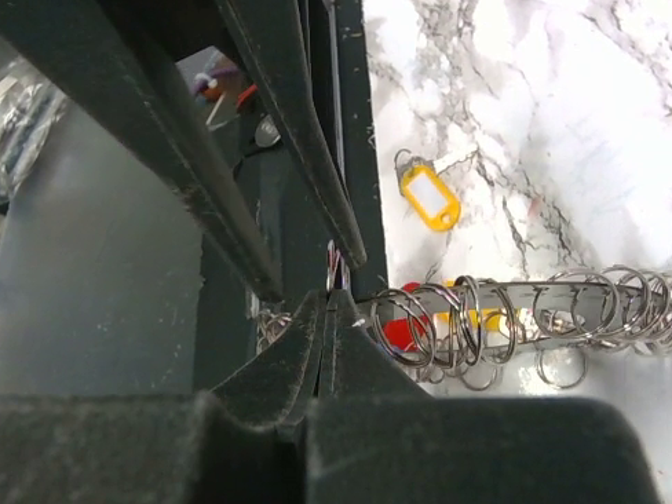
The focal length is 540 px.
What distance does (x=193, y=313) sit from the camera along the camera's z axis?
16.16 inches

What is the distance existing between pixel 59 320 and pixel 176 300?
6.98 inches

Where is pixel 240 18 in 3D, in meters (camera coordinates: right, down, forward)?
(-0.018, -0.045, 0.102)

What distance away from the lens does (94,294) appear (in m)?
0.506

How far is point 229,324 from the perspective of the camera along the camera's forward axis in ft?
1.257

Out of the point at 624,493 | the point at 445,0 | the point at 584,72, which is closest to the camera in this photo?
the point at 624,493

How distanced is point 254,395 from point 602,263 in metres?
0.216

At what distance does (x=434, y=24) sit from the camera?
36.1 centimetres

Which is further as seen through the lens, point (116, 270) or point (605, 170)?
point (116, 270)

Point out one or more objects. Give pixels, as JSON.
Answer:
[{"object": "keyring", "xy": [510, 316]}]

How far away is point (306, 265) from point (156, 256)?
17.0 centimetres

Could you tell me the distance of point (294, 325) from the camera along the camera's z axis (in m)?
0.116

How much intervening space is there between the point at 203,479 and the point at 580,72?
30.4 cm

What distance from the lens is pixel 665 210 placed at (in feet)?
0.779

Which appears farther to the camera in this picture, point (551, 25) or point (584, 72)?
point (551, 25)

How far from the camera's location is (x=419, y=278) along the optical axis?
305 mm

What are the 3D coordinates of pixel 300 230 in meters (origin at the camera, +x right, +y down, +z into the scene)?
(-0.024, -0.015, 0.373)

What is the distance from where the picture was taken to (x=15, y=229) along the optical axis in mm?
669
